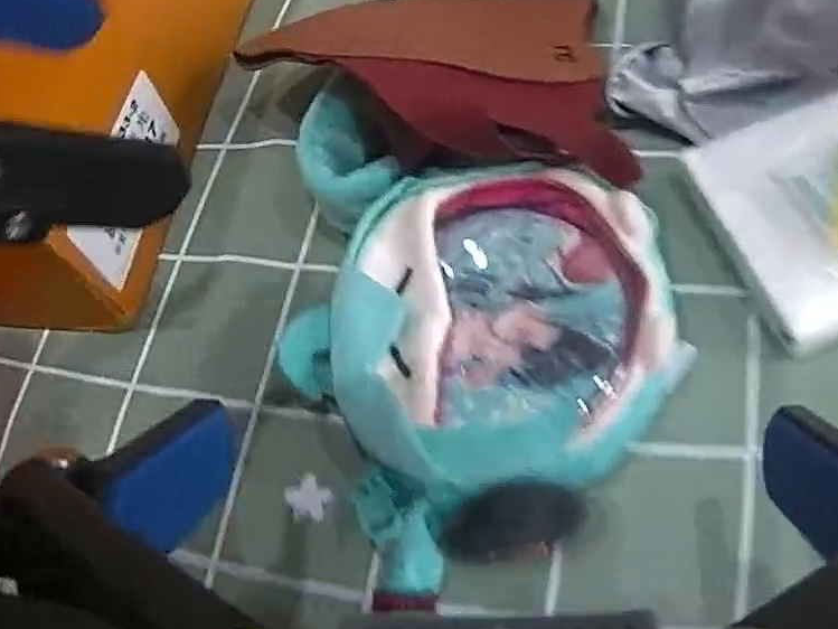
The plush pouch at [492, 345]: how wide, in meters? Leave out the unit.
0.085
Is the plush pouch at [492, 345] farther from the camera than the grey satin cloth at [772, 6], or is it the other way around?
grey satin cloth
